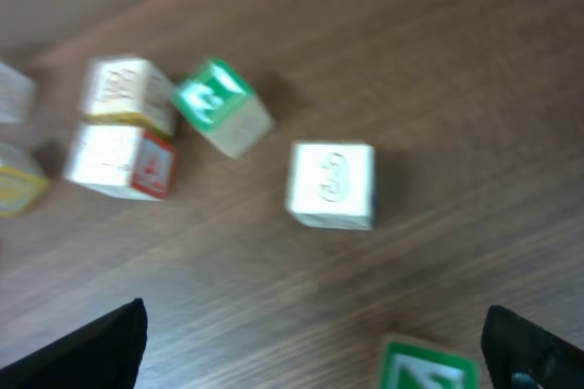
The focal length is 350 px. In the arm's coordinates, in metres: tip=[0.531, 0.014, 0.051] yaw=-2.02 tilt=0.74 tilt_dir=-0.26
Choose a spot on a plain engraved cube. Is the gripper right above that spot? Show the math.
Plain engraved cube: at (331, 182)
Spot straight below the gripper: (338, 314)
Gap right in the picture ≈ 0.000 m
Gap up in the picture ≈ 0.052 m
Picture right, in the arm's axes = (cos(yaw), sin(yaw)) = (cos(-2.02), sin(-2.02)) = (-0.434, -0.901)
Picture up, in the arm's axes = (-sin(yaw), cos(yaw)) = (0.901, -0.434)
Move = gap right · picture right + gap up · picture up = 0.000 · (-0.434, -0.901) + 0.052 · (0.901, -0.434) = (0.047, -0.023) m
Target = tip + move = (0.531, 0.014) + (0.047, -0.023) = (0.578, -0.009) m
Length of the move = √(0.047² + (-0.023)²) = 0.052 m
Lined up (within 0.02 m)? 0.052 ≥ 0.02, so no
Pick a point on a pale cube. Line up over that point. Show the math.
Pale cube: at (1, 86)
Spot straight below the gripper: (338, 314)
Gap right in the picture ≈ -0.207 m
Gap up in the picture ≈ 0.129 m
Picture right, in the arm's axes = (cos(yaw), sin(yaw)) = (cos(-2.02), sin(-2.02)) = (-0.434, -0.901)
Picture up, in the arm's axes = (-sin(yaw), cos(yaw)) = (0.901, -0.434)
Move = gap right · picture right + gap up · picture up = -0.207 · (-0.434, -0.901) + 0.129 · (0.901, -0.434) = (0.206, 0.131) m
Target = tip + move = (0.531, 0.014) + (0.206, 0.131) = (0.737, 0.145) m
Length of the move = √(0.206² + 0.131²) = 0.244 m
Lined up to begin with (within 0.02 m)? 0.244 ≥ 0.02, so no
